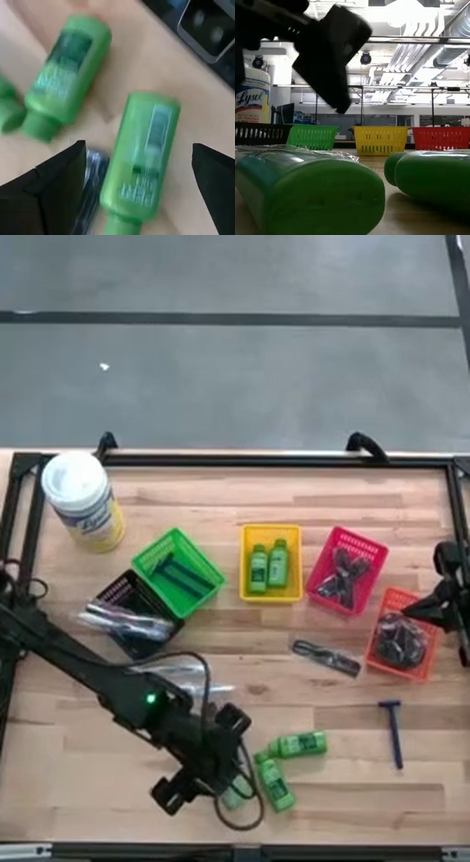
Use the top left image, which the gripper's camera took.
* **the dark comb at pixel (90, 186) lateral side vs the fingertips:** left
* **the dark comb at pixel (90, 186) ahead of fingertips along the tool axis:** 0.049m
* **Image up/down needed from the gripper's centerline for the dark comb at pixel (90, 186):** down
